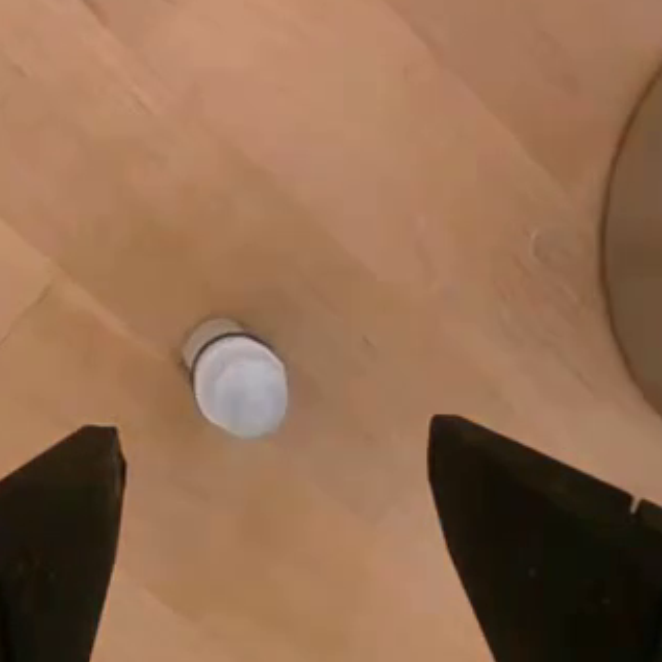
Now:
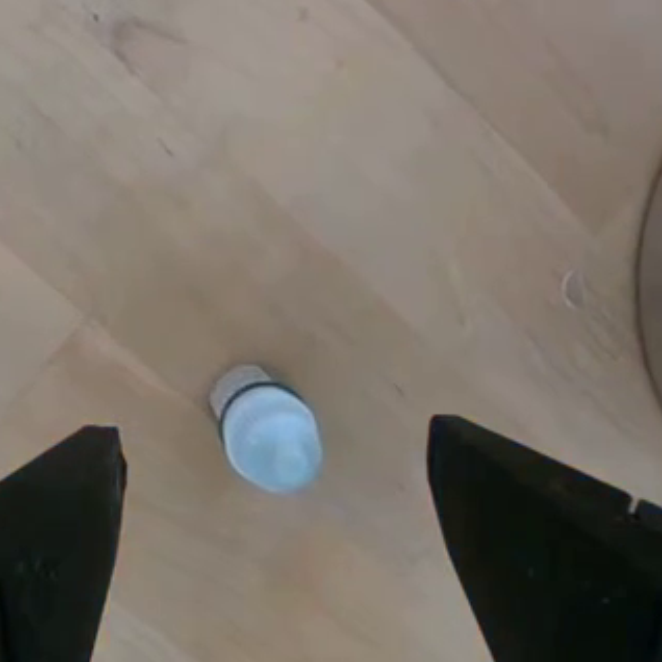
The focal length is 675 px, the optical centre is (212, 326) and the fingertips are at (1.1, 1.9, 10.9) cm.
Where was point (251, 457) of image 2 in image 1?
[221, 405]
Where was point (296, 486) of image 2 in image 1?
[264, 431]
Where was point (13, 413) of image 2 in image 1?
out of view
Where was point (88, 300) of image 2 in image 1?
[61, 253]
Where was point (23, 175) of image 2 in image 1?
out of view
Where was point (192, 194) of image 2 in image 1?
[165, 148]
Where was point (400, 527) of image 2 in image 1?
[369, 475]
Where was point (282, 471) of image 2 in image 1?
[250, 418]
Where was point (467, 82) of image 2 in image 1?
[440, 37]
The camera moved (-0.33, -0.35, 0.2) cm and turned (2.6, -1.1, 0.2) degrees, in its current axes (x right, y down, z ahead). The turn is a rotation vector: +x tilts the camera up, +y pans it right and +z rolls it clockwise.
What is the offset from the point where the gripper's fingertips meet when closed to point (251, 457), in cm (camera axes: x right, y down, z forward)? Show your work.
Match in image 1: (221, 405)
Lens distortion: small
Corrected for the turn = (221, 405) rotated by (-2.6, 1.1, -0.2) degrees = (234, 436)
Shift in y = 436 - 457 = -21 px
Pixels from centre = 436 - 326 = 110 px
Depth = (focal length * move down - pixels from centre * move ahead) / shift = (675 * (-0.35) - 110 * 0.2) / (-21) = (-236.25 - 22) / (-21) = -258.25 / (-21) = 12.3 cm
Right of the camera = (x - centre x) * depth / focal length = (251 - 212) * 12.3 / 675 = 0.7 cm
Down from the camera = (y - centre y) * depth / focal length = (457 - 326) * 12.3 / 675 = 2.4 cm
From the fingertips = (right, down, depth) - fingertips = (0.7, 2.4, 12.3) - (1.1, 1.9, 10.9) = (-0.4, 0.5, 1.4) cm
Between the fingers? maybe
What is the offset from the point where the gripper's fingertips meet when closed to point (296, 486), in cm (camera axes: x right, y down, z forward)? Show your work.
Match in image 1: (264, 431)
Lens distortion: small
Corrected for the turn = (264, 431) rotated by (-2.6, 1.1, -0.2) degrees = (278, 463)
Shift in y = 463 - 486 = -23 px
Pixels from centre = 463 - 326 = 137 px
Depth = (focal length * move down - pixels from centre * move ahead) / shift = (675 * (-0.35) - 137 * 0.2) / (-23) = (-236.25 - 27.4) / (-23) = -263.65 / (-23) = 11.5 cm
Right of the camera = (x - centre x) * depth / focal length = (296 - 212) * 11.5 / 675 = 1.4 cm
Down from the camera = (y - centre y) * depth / focal length = (486 - 326) * 11.5 / 675 = 2.7 cm
From the fingertips = (right, down, depth) - fingertips = (1.4, 2.7, 11.5) - (1.1, 1.9, 10.9) = (0.3, 0.8, 0.6) cm
Between the fingers? yes
